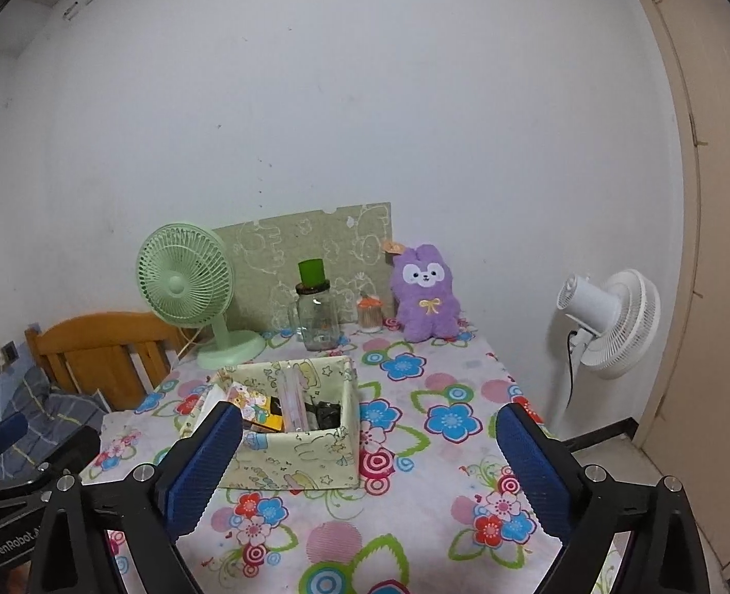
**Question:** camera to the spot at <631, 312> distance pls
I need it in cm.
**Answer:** 53.1

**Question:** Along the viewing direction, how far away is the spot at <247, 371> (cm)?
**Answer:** 42.3

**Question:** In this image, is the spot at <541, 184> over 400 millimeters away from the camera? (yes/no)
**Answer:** Yes

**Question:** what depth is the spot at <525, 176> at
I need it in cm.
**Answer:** 68.8

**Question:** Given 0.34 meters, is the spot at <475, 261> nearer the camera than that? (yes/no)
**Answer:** No

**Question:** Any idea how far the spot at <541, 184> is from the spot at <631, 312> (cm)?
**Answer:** 39.0

